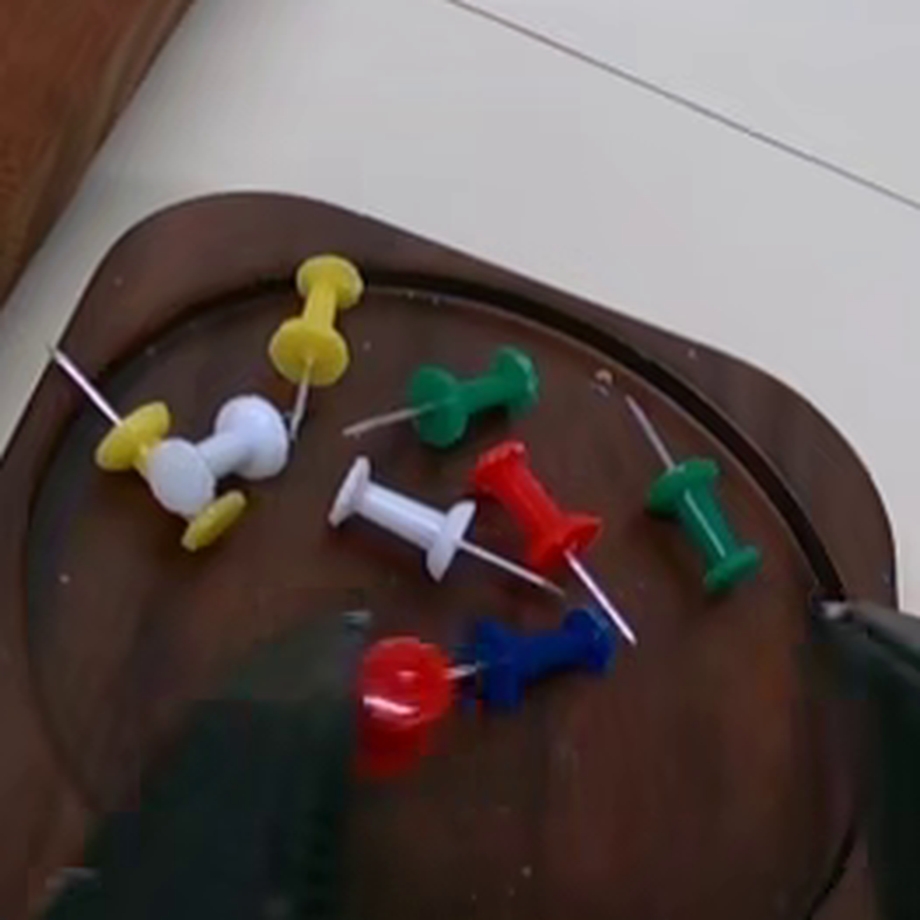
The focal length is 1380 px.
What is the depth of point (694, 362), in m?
0.164
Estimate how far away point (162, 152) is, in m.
0.165
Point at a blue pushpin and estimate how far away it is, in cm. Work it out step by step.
Pixel: (512, 662)
Edges: (475, 667), (613, 650)
Apparent size = √((613 − 475)² + (667 − 650)²) = 139 px
Real size ≈ 1.4 cm
Depth = focal length × real size / apparent size = 1380 × 1.4 / 139 = 13.9 cm
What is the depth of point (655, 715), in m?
0.136
